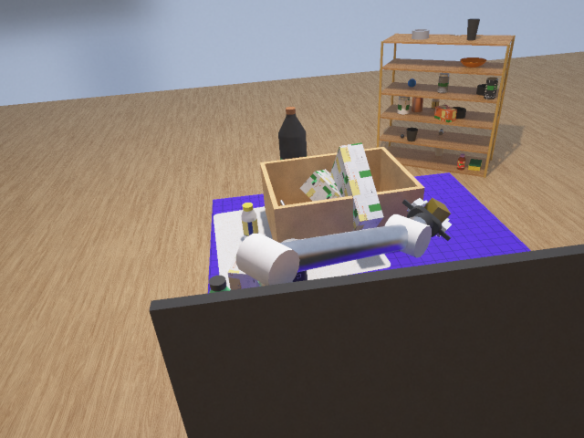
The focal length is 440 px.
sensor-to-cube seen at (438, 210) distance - 1.04 meters
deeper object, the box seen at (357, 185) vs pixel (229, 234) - pixel (229, 234)
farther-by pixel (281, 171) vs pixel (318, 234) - 0.20 meters
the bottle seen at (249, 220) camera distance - 1.26 meters
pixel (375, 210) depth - 1.12 meters
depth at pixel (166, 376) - 1.66 meters
